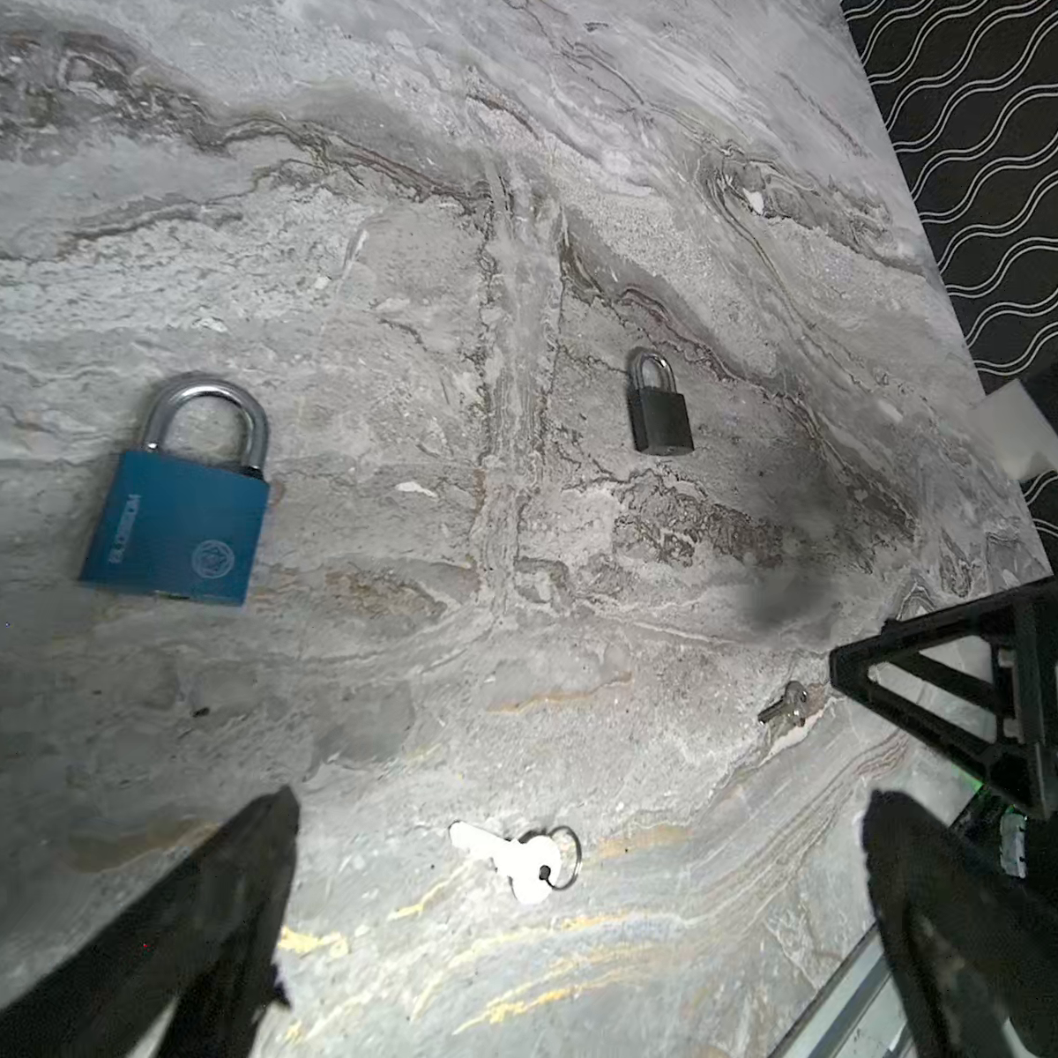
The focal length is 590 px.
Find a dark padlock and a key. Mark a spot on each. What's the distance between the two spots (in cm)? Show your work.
Dark padlock: at (660, 424), depth: about 28.7 cm
Key: at (531, 861), depth: about 20.5 cm
Offset across the image: about 16.1 cm
Depth offset = 28.7 - 20.5 = 8.2 cm
Distance = sqrt(offset across the image^2 + depth offset^2) = sqrt(16.1^2 + 8.2^2) = 18.1 cm
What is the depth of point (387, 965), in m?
0.173
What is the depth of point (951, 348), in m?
0.552
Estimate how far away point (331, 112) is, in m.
0.237
